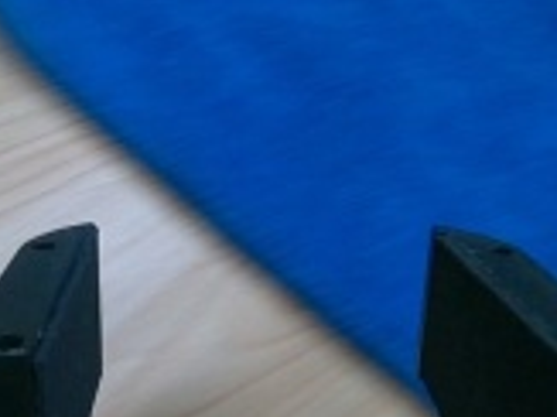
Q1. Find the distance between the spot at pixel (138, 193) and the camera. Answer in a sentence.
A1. I'd say 18.2 cm.

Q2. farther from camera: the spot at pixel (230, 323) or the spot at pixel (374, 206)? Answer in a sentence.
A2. My answer is the spot at pixel (374, 206).

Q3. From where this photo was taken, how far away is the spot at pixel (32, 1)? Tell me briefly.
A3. Roughly 20.3 cm from the viewpoint.

